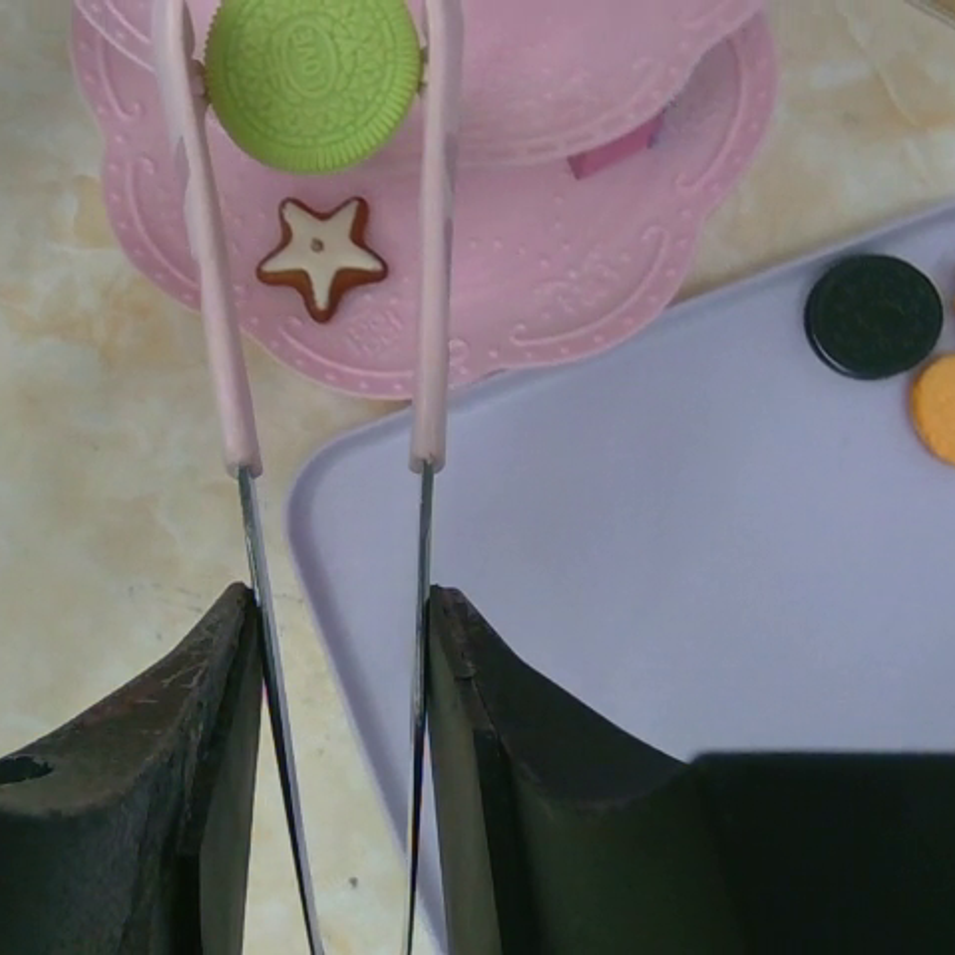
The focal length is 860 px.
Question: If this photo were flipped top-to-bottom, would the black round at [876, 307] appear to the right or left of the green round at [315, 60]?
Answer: right

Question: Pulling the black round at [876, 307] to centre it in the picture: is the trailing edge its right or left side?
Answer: right

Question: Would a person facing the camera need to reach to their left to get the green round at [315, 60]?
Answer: no

